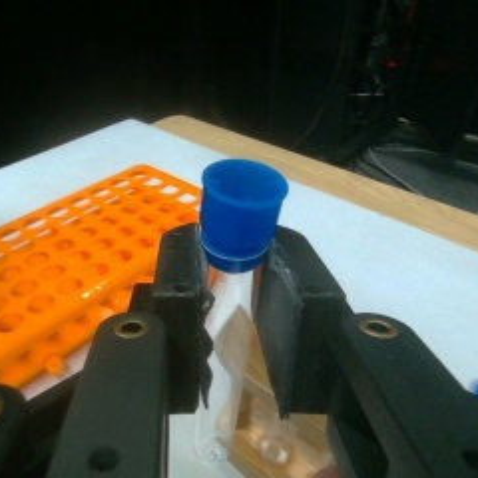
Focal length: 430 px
**How do the orange rack and the blue cap at (243, 186) compare, which is closer to the camera? Answer in JSON.**
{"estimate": "blue cap"}

**Please work out how wide the blue cap at (243, 186) is. Report lengths in mm. Answer in JSON.**
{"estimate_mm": 13}

**Work out how long the blue cap at (243, 186) is. Report lengths in mm. Answer in JSON.**
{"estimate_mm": 20}

